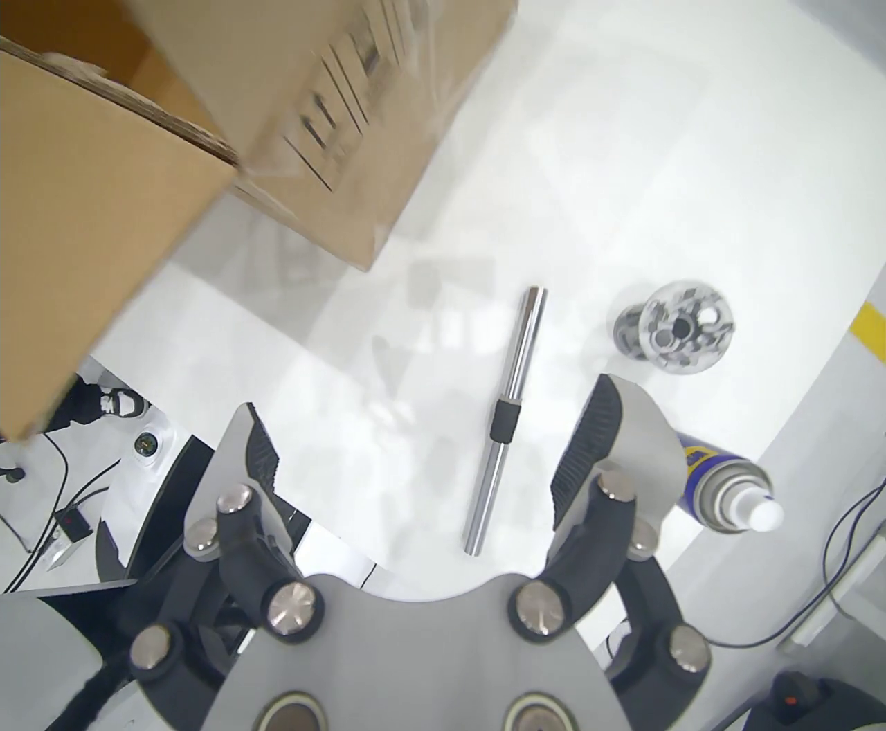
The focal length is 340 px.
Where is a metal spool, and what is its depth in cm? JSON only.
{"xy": [675, 325], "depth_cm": 20.6}
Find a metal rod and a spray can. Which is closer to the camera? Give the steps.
Metal rod: pixel (505, 423), depth ~ 26.5 cm
Spray can: pixel (727, 488), depth ~ 16.9 cm
Depths: 16.9 < 26.5
Closer: spray can
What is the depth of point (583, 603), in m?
0.061
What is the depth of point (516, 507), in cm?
28.4
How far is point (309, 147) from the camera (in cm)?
13.3
